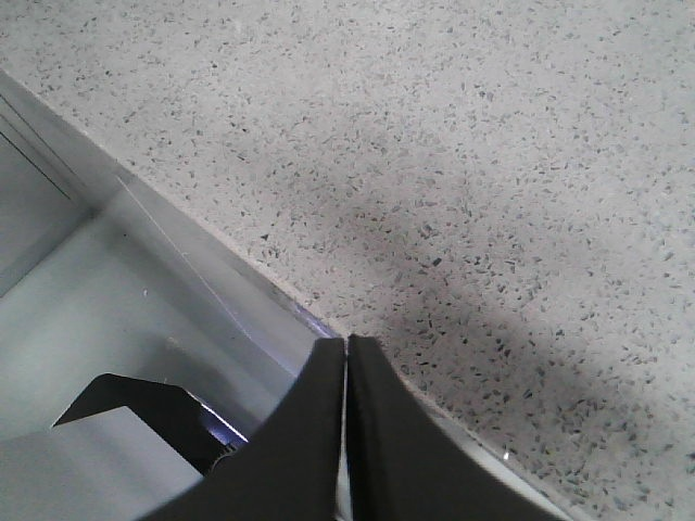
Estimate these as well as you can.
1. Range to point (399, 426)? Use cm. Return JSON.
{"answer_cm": 7.8}
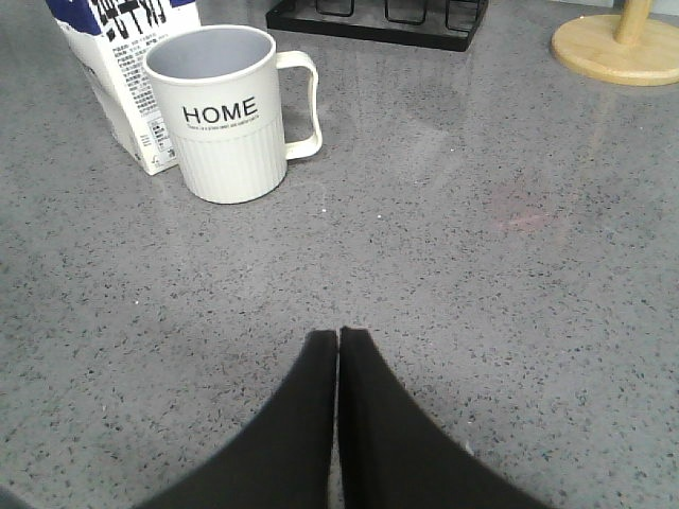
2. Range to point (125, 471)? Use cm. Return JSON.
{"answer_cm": 24.5}
